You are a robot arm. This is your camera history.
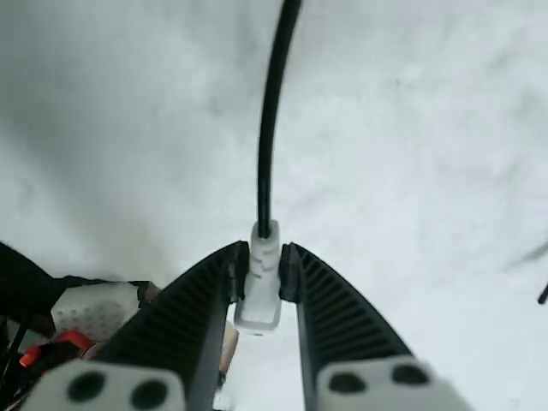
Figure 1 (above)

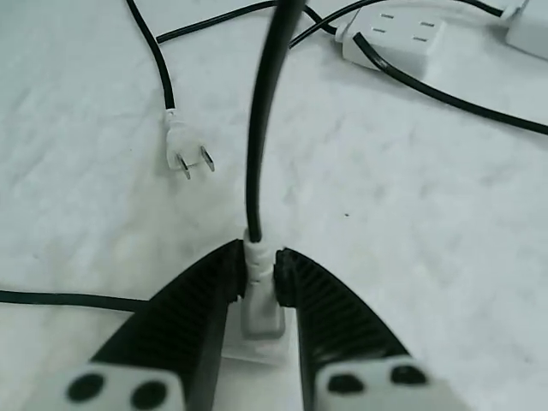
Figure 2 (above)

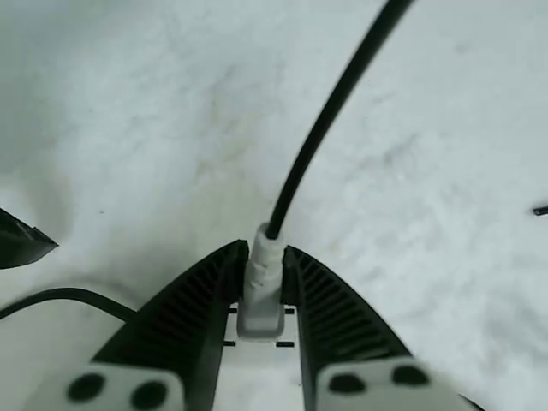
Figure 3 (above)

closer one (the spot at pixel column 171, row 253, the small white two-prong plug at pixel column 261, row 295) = small white two-prong plug at pixel column 261, row 295
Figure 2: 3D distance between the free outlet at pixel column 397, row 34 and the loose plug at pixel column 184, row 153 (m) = 0.13
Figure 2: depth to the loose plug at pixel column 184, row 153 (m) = 0.21
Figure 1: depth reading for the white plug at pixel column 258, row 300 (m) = 0.13
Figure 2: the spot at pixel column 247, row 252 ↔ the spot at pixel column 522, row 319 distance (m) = 0.12
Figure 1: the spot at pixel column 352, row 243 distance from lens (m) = 0.20
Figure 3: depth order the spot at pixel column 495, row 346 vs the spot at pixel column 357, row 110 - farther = spot at pixel column 357, row 110
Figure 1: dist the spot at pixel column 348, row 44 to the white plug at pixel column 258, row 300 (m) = 0.10
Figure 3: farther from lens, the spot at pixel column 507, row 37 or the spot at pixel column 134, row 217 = spot at pixel column 507, row 37
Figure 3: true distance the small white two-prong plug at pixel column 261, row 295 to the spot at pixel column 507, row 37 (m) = 0.23
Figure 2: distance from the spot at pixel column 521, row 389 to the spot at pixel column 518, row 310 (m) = 0.03
